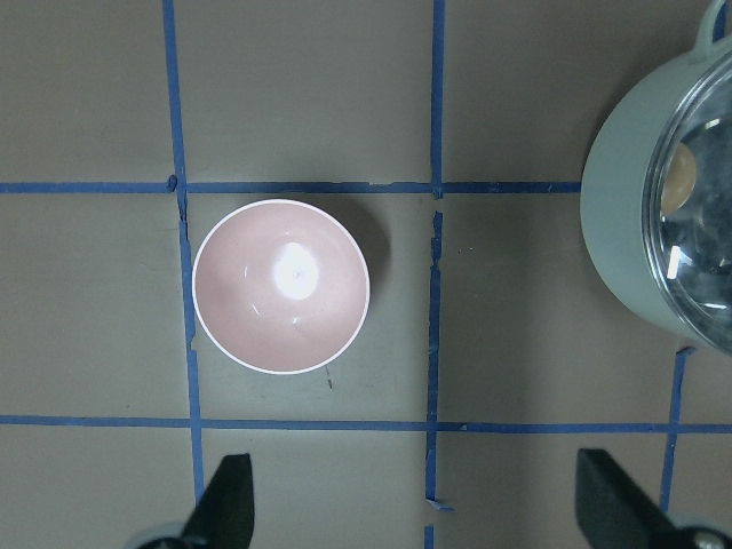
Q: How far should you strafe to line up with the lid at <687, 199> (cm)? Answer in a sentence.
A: For the fingers to line up with the lid at <687, 199>, the hand should shift 25.3 centimeters right.
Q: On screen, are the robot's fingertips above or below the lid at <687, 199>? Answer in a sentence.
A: The robot's fingertips appear below the lid at <687, 199> in the picture.
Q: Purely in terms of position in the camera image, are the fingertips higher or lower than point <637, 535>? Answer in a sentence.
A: The fingertips are higher in the camera image.
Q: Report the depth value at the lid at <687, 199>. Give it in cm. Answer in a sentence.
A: Relative to the camera, the lid at <687, 199> sits at a depth of 44.0 centimeters.
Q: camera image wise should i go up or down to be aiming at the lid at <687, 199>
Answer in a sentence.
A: To point right at the lid at <687, 199>, the image-frame shift for the gripper is up.
